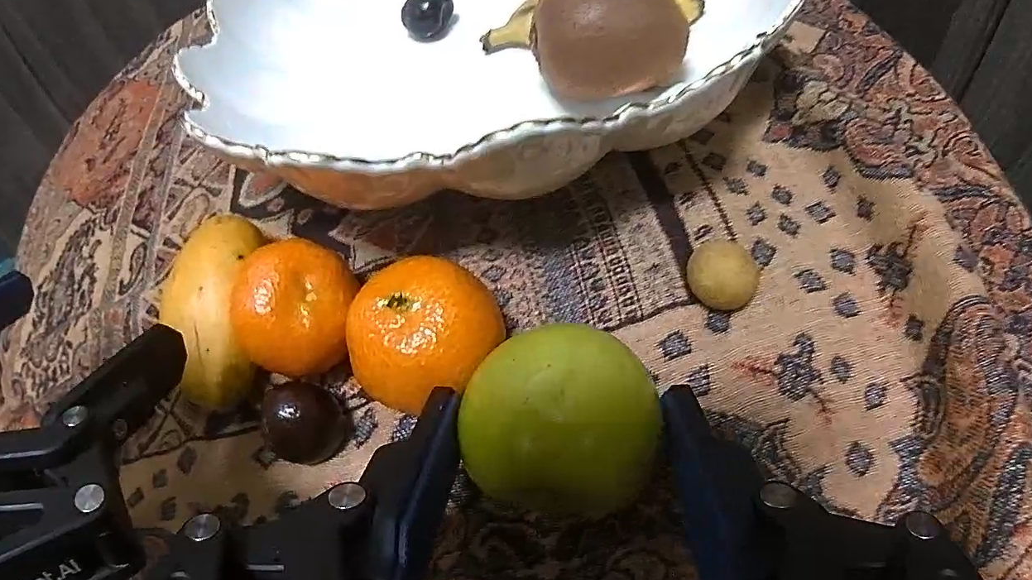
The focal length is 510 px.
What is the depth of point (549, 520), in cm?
13.2
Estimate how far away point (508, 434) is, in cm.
9.9
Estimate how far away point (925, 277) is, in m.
0.138
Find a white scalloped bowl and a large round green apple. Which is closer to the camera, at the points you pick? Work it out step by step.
White scalloped bowl: at (311, 83), depth ≈ 23.0 cm
Large round green apple: at (559, 427), depth ≈ 9.8 cm
Depths: 9.8 < 23.0
Closer: large round green apple
